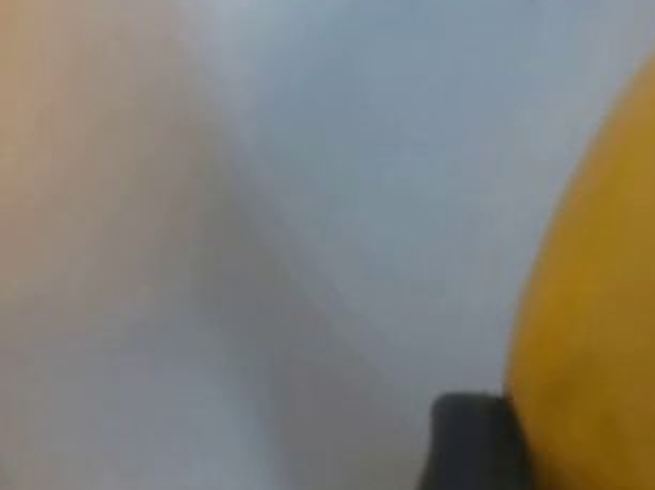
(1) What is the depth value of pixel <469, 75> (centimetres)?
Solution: 14.9 cm.
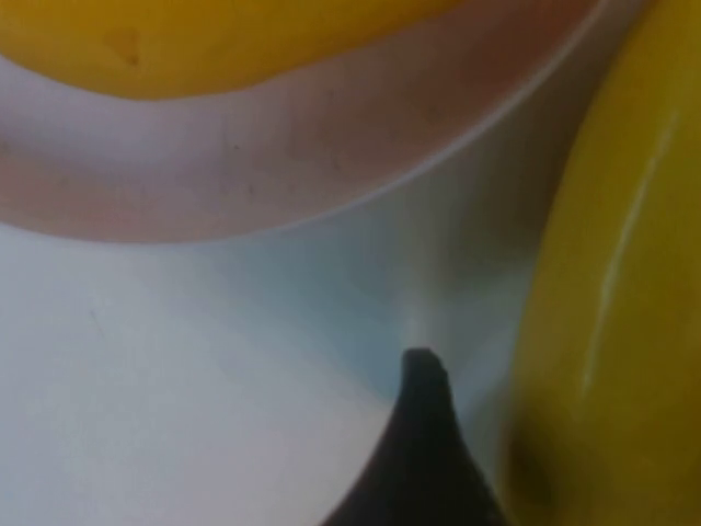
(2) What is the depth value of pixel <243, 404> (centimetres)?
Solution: 13.4 cm.
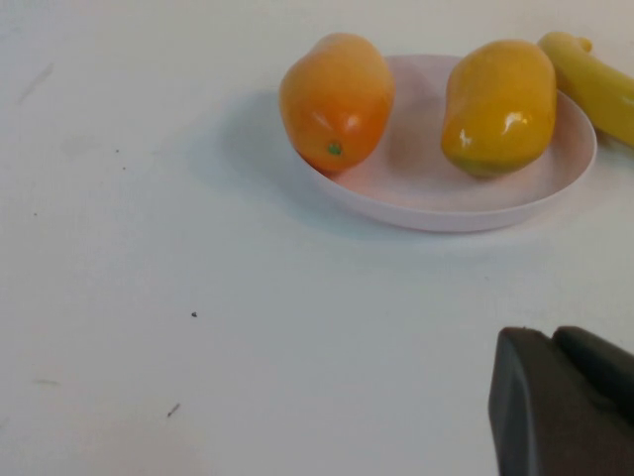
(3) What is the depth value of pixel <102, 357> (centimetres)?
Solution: 26.5 cm.
